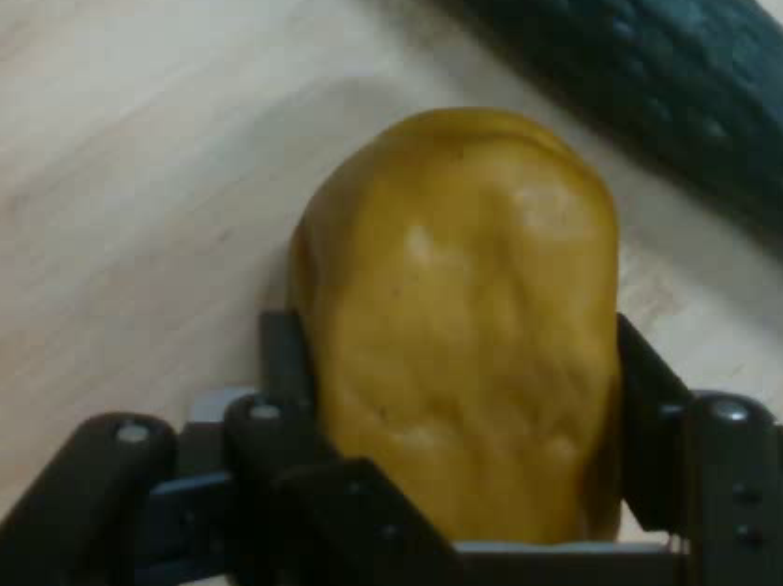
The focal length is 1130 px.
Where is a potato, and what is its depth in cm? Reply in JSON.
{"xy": [464, 325], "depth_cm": 16.1}
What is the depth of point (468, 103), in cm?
23.5
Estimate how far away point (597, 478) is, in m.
0.159
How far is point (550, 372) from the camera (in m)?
0.159
